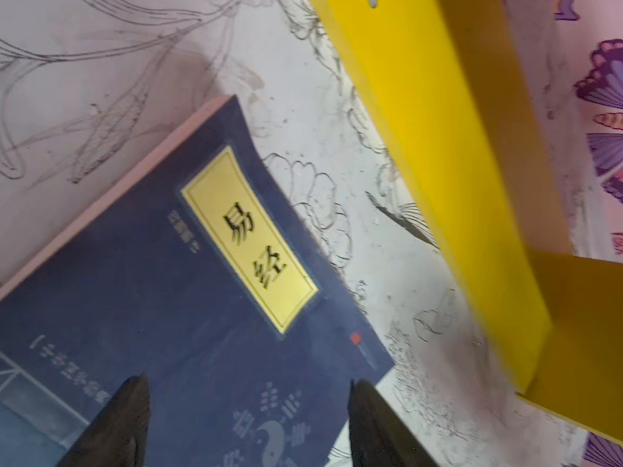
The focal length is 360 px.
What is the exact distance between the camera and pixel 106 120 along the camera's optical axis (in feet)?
0.46

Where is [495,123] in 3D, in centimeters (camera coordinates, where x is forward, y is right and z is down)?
(36.7, 16.8, -9.9)

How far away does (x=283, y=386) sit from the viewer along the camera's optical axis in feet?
0.64

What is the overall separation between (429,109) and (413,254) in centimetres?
10.8

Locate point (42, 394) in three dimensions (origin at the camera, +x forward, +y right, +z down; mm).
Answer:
(110, -88, 50)

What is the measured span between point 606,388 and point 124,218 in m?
0.53

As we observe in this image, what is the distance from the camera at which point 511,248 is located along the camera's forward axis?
41.8 cm

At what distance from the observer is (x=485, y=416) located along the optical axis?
1.455ft

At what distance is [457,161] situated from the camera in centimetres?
32.6

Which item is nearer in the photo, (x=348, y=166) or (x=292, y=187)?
(x=292, y=187)

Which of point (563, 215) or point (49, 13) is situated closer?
point (49, 13)

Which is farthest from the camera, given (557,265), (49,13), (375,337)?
(557,265)

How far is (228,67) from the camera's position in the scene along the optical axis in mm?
178

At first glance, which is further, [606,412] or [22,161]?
[606,412]

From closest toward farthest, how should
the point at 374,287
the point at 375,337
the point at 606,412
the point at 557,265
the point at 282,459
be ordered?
the point at 282,459 → the point at 375,337 → the point at 374,287 → the point at 606,412 → the point at 557,265

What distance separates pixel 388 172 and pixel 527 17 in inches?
11.34

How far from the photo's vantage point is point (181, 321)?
0.15 metres

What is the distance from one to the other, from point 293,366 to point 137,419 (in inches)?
4.70

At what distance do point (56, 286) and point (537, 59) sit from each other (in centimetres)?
52.7

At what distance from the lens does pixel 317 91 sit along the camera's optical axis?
0.731 feet

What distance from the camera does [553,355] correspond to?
50.1cm

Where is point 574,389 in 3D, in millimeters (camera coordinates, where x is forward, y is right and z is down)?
(474, 281, 157)

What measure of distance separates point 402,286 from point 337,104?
149 millimetres
